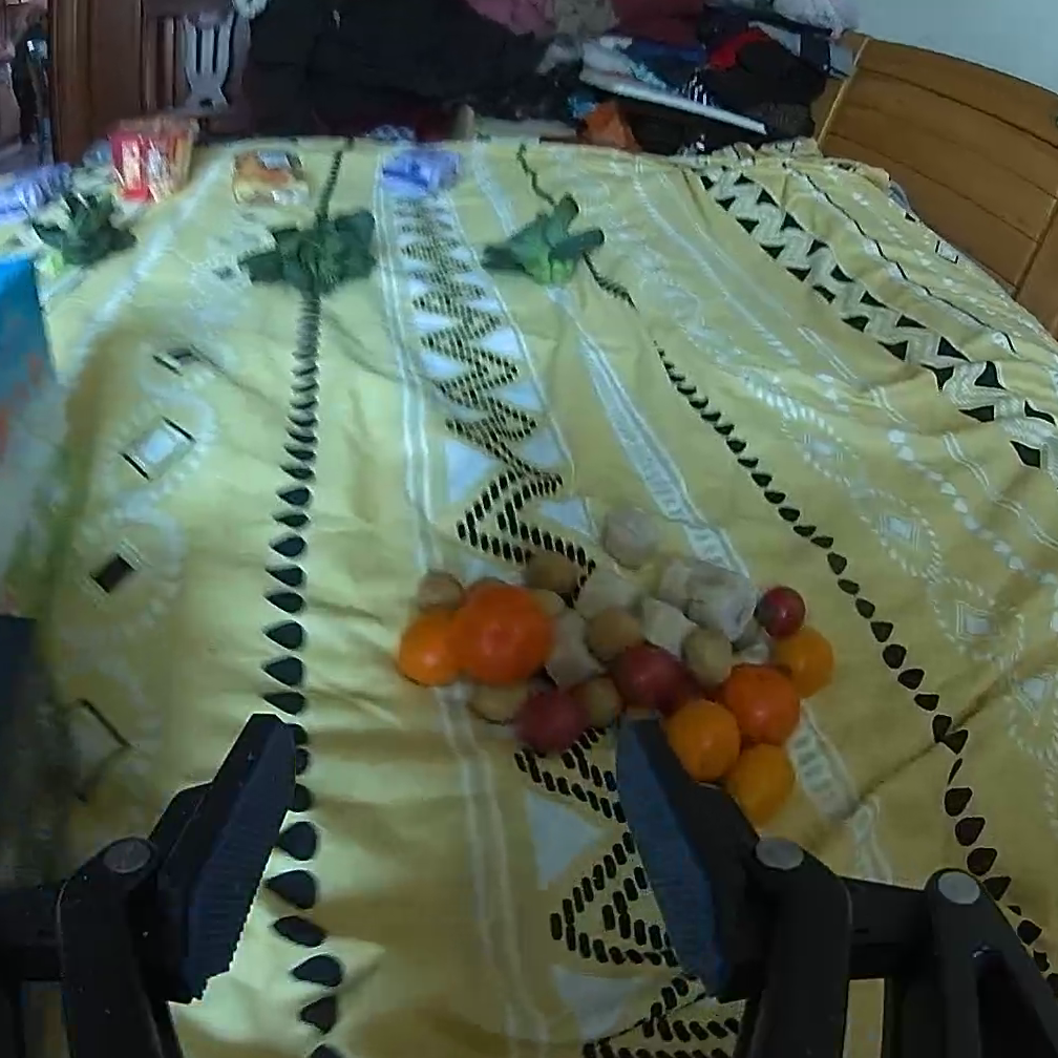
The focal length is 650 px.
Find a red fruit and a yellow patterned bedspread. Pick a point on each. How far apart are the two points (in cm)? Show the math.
Red fruit: pixel (554, 720), depth ~ 26.2 cm
Yellow patterned bedspread: pixel (455, 1019), depth ~ 17.8 cm
Gap in the image plane ~ 9.7 cm
Depth gap = 26.2 - 17.8 = 8.4 cm
Straight-line distance = sqrt(gap in the image plane**2 + depth gap**2) = sqrt(9.7**2 + 8.4**2) = 12.8 cm
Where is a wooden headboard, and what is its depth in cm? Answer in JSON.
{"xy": [910, 109], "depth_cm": 78.2}
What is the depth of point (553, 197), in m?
0.845
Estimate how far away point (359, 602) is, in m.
0.308
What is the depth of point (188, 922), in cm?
6.3
